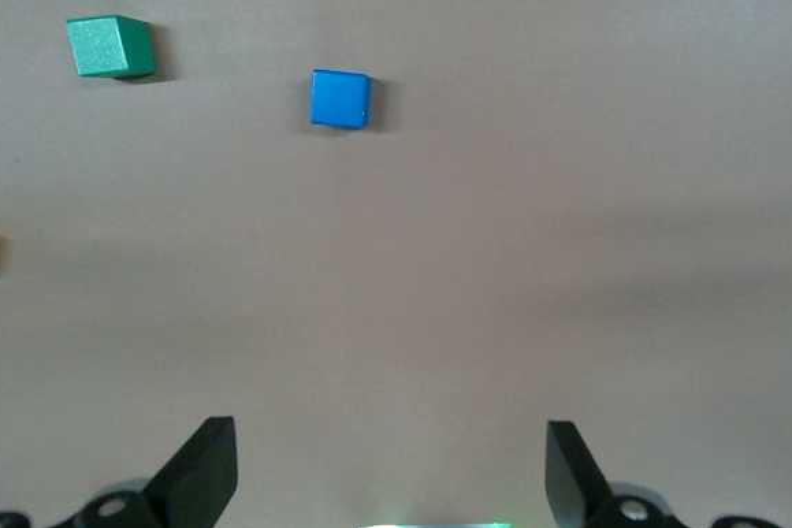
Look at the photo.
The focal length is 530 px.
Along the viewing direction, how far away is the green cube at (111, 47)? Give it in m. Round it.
0.48 m from the camera.

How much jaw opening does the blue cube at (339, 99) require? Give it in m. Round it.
It measures about 0.06 m.

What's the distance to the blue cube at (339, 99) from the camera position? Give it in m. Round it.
That's 0.49 m.

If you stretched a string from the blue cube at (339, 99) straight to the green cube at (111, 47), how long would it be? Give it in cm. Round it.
They're about 21 cm apart.

